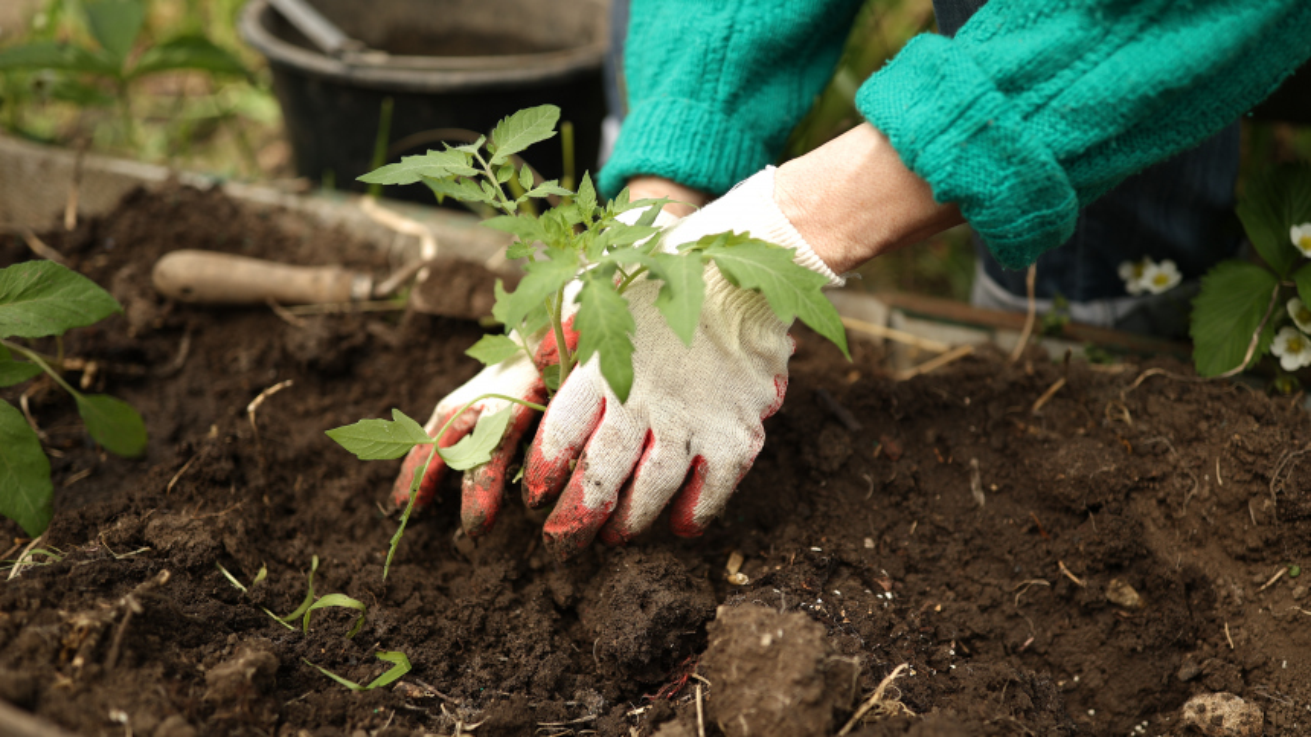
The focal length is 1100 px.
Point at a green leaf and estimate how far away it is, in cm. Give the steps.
Pixel: (778, 283)
Edge pixels: (709, 235), (849, 353)
Size in the image = √((849 − 709)² + (353 − 235)²) = 183 px
Actual size ≈ 7.6 cm
Distance from the camera = focal length × actual size / size in the image = 1100 × 7.6 / 183 = 45.7 cm
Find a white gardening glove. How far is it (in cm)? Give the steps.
Pixel: (671, 400)
Edge pixels: (564, 556), (790, 223)
Size in the image = √((790 − 564)² + (556 − 223)²) = 402 px
Actual size ≈ 19.5 cm
Distance from the camera = focal length × actual size / size in the image = 1100 × 19.5 / 402 = 53.4 cm
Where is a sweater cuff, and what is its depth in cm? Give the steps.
Pixel: (971, 147)
Edge pixels: (892, 61), (1057, 244)
Size in the image = √((1057 − 892)² + (244 − 61)²) = 246 px
Actual size ≈ 11.0 cm
Distance from the camera = focal length × actual size / size in the image = 1100 × 11.0 / 246 = 49.2 cm
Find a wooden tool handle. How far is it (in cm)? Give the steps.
Pixel: (252, 281)
Edge pixels: (151, 273), (369, 287)
Size in the image = √((369 − 151)² + (287 − 273)²) = 218 px
Actual size ≈ 14.5 cm
Distance from the camera = focal length × actual size / size in the image = 1100 × 14.5 / 218 = 73.2 cm
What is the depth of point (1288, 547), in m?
0.553
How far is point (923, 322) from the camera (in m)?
0.764
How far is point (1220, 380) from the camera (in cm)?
63.7
